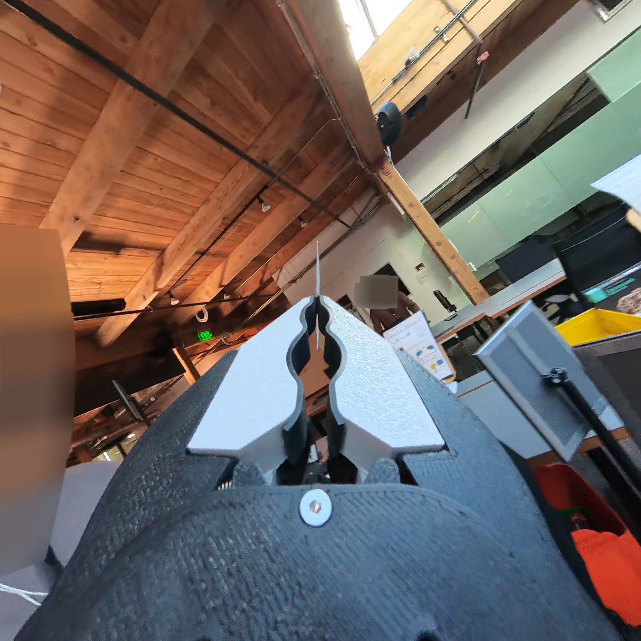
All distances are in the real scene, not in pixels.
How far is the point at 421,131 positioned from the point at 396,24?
1.431 metres

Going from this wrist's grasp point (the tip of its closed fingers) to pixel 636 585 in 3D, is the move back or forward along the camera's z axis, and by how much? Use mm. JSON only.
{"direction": "forward", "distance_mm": 690}

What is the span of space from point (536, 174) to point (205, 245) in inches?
197.51

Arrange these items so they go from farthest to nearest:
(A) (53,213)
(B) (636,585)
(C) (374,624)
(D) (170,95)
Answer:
(A) (53,213), (D) (170,95), (B) (636,585), (C) (374,624)

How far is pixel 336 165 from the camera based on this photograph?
370.7 centimetres

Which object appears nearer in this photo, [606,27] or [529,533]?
[529,533]

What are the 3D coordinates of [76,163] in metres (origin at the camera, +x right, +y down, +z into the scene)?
(-1.771, -1.138, 1.952)

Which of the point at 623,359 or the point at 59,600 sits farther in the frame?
the point at 623,359

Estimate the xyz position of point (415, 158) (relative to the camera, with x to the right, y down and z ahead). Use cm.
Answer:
(159.6, -271.9, 450.2)

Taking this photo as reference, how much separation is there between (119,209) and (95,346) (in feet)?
8.740

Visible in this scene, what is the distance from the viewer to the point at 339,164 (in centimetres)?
369.2

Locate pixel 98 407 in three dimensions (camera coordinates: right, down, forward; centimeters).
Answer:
(-306.4, 120.0, 370.9)

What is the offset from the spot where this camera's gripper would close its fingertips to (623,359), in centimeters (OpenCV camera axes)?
(47.9, 7.4, 27.0)

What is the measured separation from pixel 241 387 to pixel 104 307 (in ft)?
12.418

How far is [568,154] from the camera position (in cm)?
387.4

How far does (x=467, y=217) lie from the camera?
4422 mm

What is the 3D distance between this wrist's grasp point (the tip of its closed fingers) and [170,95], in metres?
2.665

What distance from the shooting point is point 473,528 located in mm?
47

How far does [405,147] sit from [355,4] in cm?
186.1

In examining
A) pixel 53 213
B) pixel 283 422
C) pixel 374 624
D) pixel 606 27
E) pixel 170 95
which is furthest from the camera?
pixel 606 27

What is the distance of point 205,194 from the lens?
3012 mm

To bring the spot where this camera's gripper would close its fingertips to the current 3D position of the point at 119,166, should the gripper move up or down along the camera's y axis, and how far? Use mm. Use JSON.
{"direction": "up", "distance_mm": 1078}

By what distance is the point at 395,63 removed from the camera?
3277mm

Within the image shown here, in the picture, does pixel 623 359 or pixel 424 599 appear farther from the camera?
pixel 623 359

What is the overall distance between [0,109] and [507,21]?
213.07 inches

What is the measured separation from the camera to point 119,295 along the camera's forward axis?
370.5cm

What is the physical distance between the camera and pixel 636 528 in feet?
3.310
